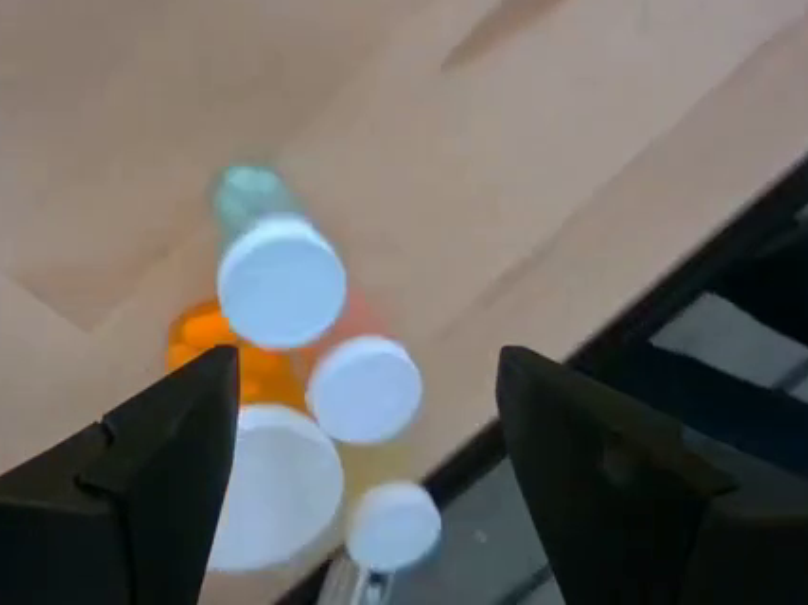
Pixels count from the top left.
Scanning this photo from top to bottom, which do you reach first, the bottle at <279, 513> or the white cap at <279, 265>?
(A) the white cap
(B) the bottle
A

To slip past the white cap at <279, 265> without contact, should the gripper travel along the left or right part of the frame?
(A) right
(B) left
A

